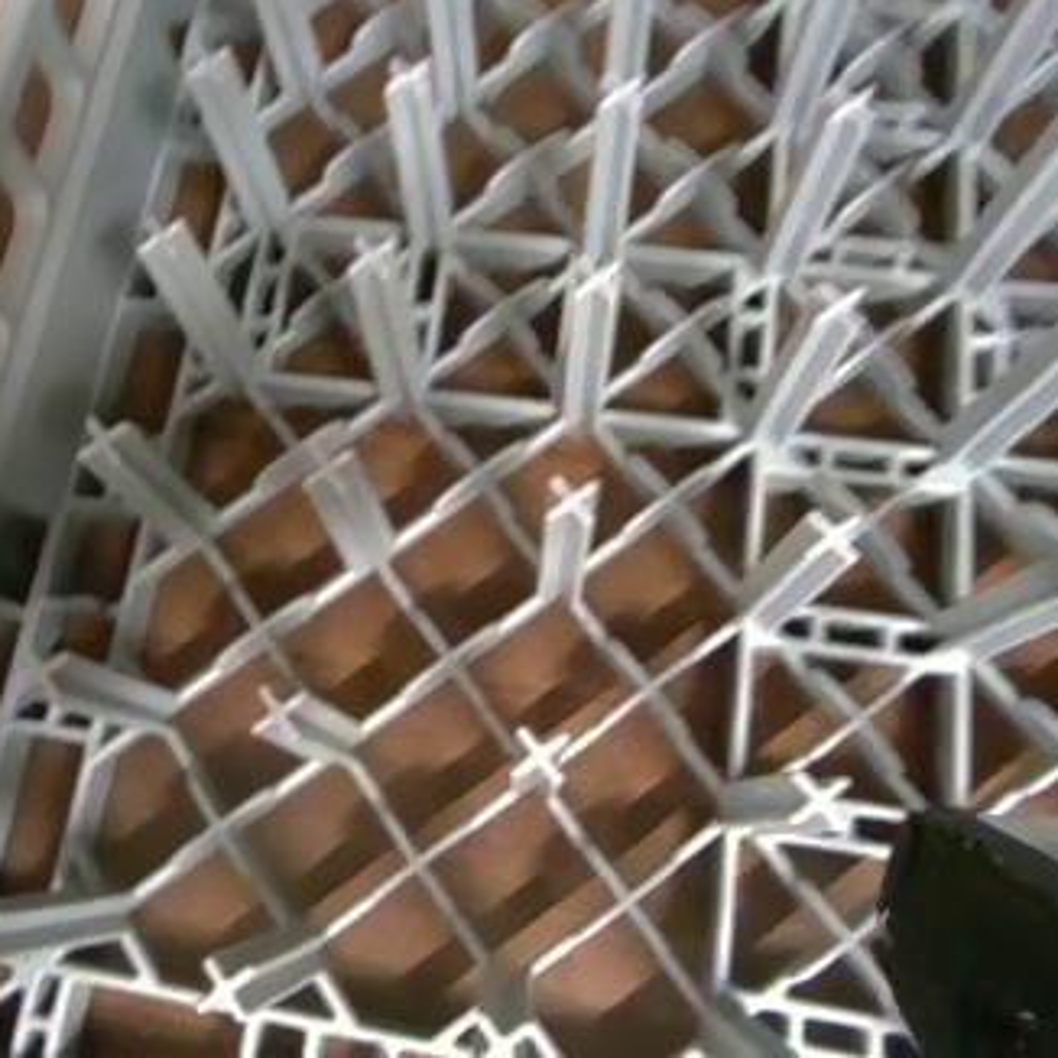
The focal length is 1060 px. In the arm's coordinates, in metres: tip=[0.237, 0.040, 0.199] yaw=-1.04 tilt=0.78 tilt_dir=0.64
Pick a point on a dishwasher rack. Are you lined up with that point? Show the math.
Dishwasher rack: at (670, 475)
Where the gripper would land if lowered vertically: (478, 857)
Offset right in the image ≈ 0.058 m
Offset up in the image ≈ 0.106 m
Image right, in the arm's axes = (cos(yaw), sin(yaw)) = (cos(-1.04), sin(-1.04)) = (0.506, -0.862)
Image up, in the arm's axes = (-sin(yaw), cos(yaw)) = (0.862, 0.506)
Move = offset right × image right + offset up × image up = 0.058 × (0.506, -0.862) + 0.106 × (0.862, 0.506) = (0.121, 0.004) m
Target = tip + move = (0.237, 0.040) + (0.121, 0.004) = (0.358, 0.044) m
Length of the move = √(0.121² + 0.004²) = 0.121 m
Lined up (within 0.02 m)? 0.121 ≥ 0.02, so no
